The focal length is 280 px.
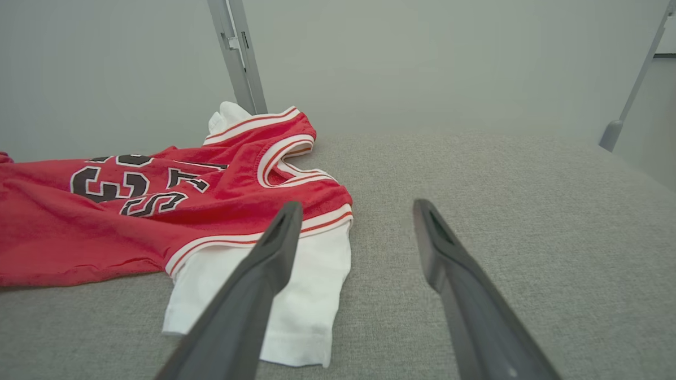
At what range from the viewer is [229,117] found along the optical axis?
0.40 meters

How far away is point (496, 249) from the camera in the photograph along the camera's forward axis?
226mm

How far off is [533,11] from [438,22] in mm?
214

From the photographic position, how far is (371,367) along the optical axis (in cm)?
16.8

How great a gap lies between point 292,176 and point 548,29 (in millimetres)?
710

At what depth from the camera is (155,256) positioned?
234 mm

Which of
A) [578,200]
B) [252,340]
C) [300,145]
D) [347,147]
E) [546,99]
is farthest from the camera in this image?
[546,99]

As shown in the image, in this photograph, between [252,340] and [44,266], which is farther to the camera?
[44,266]

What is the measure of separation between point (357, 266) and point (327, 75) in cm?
58.4

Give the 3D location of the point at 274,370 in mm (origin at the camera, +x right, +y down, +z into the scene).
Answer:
(-39, 111, 171)

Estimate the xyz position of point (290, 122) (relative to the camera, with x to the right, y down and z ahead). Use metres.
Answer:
(-0.067, -0.095, 0.395)

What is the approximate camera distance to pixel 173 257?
21.8 centimetres

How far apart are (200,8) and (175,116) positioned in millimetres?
286

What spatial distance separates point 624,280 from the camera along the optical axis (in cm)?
19.5

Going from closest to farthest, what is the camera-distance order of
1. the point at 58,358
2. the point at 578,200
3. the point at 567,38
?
the point at 58,358
the point at 578,200
the point at 567,38

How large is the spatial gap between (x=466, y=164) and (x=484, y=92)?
1.566ft

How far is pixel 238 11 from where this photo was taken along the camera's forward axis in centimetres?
62.2

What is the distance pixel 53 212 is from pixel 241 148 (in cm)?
18.9

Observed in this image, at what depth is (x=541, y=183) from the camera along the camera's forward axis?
295 mm

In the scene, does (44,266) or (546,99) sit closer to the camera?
(44,266)

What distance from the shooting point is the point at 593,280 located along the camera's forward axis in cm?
19.7

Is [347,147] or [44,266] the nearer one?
[44,266]

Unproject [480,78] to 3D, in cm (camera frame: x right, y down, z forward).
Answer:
(35.7, -27.9, 67.8)
